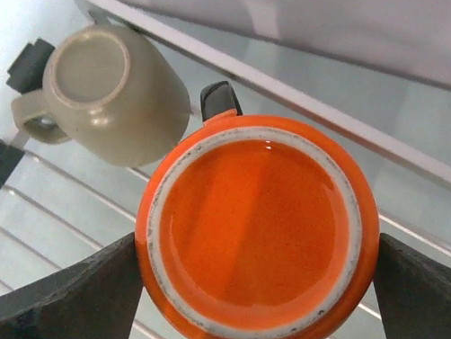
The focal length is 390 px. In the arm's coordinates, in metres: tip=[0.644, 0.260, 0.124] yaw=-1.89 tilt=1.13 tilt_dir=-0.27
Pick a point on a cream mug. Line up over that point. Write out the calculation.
Cream mug: at (109, 103)
Where the gripper would land: (257, 240)
Gap right in the image: about -0.068 m
Gap up in the image: about 0.063 m
Image right, in the arm's axes = (cos(yaw), sin(yaw)) = (cos(-1.89), sin(-1.89)) = (-0.314, -0.949)
Image up, in the arm's axes = (-sin(yaw), cos(yaw)) = (0.949, -0.314)
Move = gap right * image right + gap up * image up = -0.068 * (-0.314, -0.949) + 0.063 * (0.949, -0.314) = (0.081, 0.045) m
Target = tip + move = (0.644, 0.260) + (0.081, 0.045) = (0.725, 0.305) m
Length of the move = sqrt(0.081^2 + 0.045^2) = 0.093 m
Lined up already (within 0.02 m)? 0.093 >= 0.02, so no
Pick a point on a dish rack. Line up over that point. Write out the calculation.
Dish rack: at (61, 209)
Where the gripper would land: (257, 240)
Gap right in the image: about -0.151 m
Gap up in the image: about 0.035 m
Image right, in the arm's axes = (cos(yaw), sin(yaw)) = (cos(-1.89), sin(-1.89)) = (-0.314, -0.949)
Image up, in the arm's axes = (-sin(yaw), cos(yaw)) = (0.949, -0.314)
Move = gap right * image right + gap up * image up = -0.151 * (-0.314, -0.949) + 0.035 * (0.949, -0.314) = (0.081, 0.132) m
Target = tip + move = (0.644, 0.260) + (0.081, 0.132) = (0.725, 0.392) m
Length of the move = sqrt(0.081^2 + 0.132^2) = 0.155 m
Lined up already (within 0.02 m)? 0.155 >= 0.02, so no
